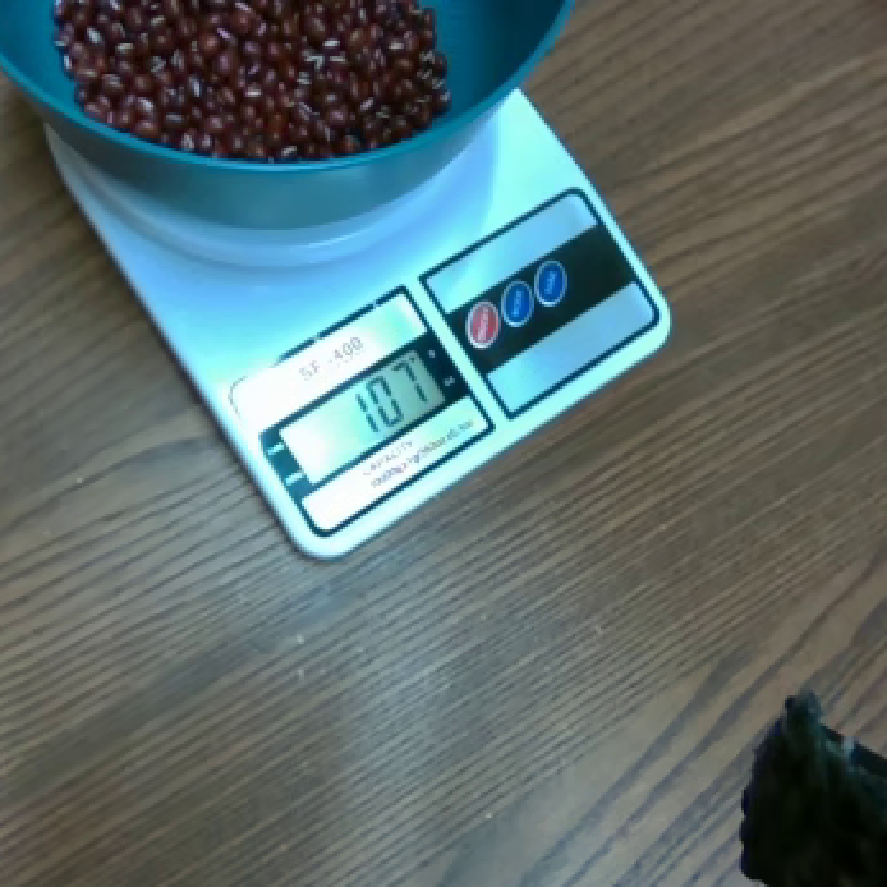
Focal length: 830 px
the white scale at pixel (x=389, y=336) left-right offset from the jaws	right by 0.5 cm
the blue bowl at pixel (x=272, y=195) left-right offset from the jaws	left by 2.5 cm
the display at pixel (x=389, y=397) left-right offset from the jaws	right by 0.5 cm
the blue bowl at pixel (x=272, y=195) vertical alignment error from the gripper's centerline, hand camera	up by 4.1 cm
the white scale at pixel (x=389, y=336) approach-axis distance ahead of gripper	18.8 cm
the display at pixel (x=389, y=397) ahead of fingertips along the gripper's pointing direction	17.7 cm
